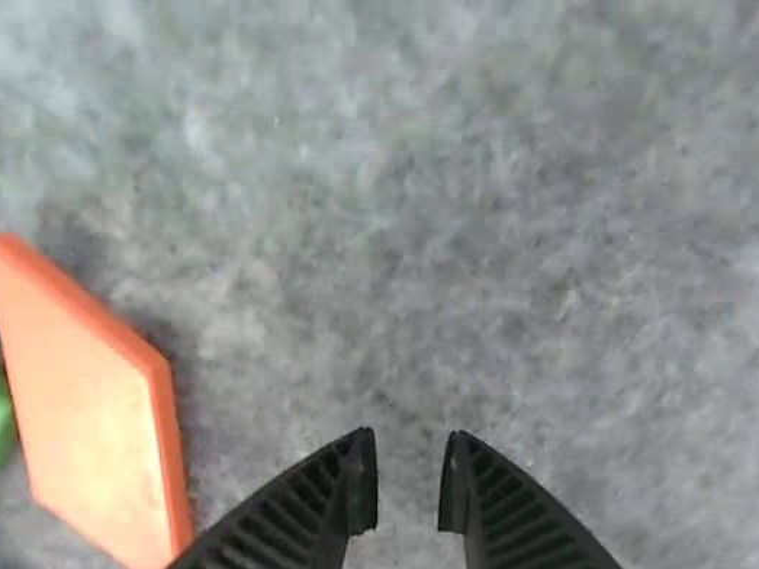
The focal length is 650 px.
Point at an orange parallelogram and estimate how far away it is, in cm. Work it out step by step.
Pixel: (89, 399)
Edges: (70, 277), (127, 568)
Span in the image = √((127 - 70)² + (568 - 277)²) = 297 px
True span ≈ 5.4 cm
Distance from the camera = focal length · true span / span in the image = 650 · 5.4 / 297 = 11.8 cm
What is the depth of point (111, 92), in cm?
11.1
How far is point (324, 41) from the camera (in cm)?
11.0
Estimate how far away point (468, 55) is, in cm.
11.1
